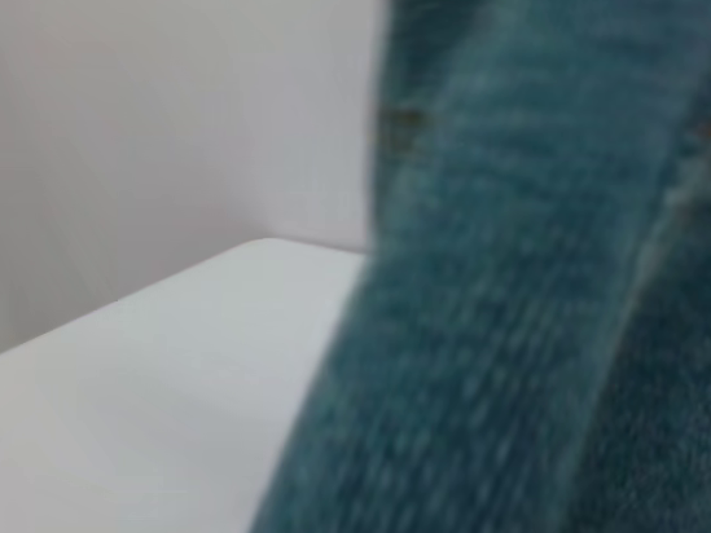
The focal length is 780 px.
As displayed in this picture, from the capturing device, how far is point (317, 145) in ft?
2.008

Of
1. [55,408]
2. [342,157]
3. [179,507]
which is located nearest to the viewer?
[179,507]

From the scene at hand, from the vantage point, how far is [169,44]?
2.092ft

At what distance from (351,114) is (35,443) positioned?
0.309 m

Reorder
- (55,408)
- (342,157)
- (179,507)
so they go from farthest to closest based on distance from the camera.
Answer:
(342,157), (55,408), (179,507)

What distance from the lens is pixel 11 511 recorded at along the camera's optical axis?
1.250ft

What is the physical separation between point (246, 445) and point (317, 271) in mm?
225

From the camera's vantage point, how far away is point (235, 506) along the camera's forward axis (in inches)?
13.75

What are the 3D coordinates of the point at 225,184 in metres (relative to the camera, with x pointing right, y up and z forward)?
(-0.110, 0.070, 0.675)

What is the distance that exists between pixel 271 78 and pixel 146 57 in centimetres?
12.0

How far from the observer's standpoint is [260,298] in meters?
0.572

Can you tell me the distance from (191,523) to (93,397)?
0.161 meters

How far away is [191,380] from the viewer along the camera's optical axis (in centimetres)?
47.3

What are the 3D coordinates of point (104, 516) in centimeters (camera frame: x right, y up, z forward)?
(-11.5, -11.5, 36.2)

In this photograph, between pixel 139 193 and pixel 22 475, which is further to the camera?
pixel 139 193

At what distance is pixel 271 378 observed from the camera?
45.3 centimetres

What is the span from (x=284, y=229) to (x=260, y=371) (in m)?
0.222

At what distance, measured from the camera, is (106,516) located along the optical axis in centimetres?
36.2

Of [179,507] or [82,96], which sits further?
[82,96]

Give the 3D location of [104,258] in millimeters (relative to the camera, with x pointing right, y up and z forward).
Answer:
(-251, 8, 795)

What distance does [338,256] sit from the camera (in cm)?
62.0

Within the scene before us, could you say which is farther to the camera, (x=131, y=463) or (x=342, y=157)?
(x=342, y=157)

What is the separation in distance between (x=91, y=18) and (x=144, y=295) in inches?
9.31
